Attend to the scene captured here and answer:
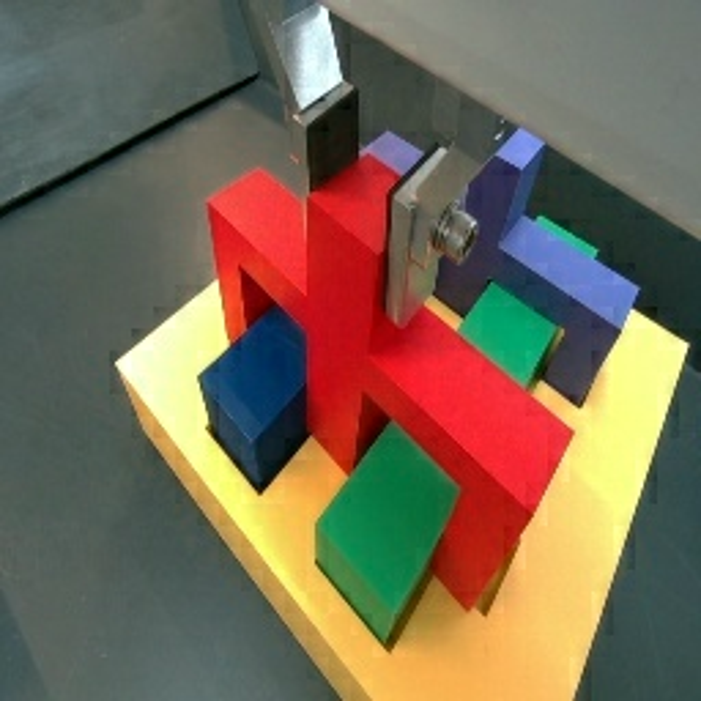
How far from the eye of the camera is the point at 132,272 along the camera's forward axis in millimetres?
332

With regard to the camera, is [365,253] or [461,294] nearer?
[365,253]

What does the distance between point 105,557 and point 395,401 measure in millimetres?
180

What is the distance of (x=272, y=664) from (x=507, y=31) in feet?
0.704

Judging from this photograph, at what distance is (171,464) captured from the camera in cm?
24.1

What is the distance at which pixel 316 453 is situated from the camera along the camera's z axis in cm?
20.2

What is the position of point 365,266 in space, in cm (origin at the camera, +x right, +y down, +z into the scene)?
(0.7, -1.8, 12.6)

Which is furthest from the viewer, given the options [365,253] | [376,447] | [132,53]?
[132,53]

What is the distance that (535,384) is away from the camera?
8.96 inches

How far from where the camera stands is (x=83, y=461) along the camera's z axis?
253 mm

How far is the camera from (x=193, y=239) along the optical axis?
0.354m

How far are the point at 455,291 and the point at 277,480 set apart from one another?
13.1 cm

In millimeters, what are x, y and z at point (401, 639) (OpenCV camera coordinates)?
(23, 84, 165)

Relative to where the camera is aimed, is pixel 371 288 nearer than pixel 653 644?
Yes

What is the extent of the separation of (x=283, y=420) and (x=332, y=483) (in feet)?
0.108

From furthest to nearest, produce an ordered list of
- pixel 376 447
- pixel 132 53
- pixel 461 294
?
pixel 132 53 > pixel 461 294 > pixel 376 447

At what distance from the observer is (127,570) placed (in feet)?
0.732

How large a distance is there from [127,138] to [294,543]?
36.9cm

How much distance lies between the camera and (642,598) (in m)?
0.228

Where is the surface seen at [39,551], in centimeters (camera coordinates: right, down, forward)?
(-16.2, 8.1, 22.6)

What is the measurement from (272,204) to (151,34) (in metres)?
0.357

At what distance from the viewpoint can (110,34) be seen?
1.345 ft

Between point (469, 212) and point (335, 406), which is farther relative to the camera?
point (469, 212)
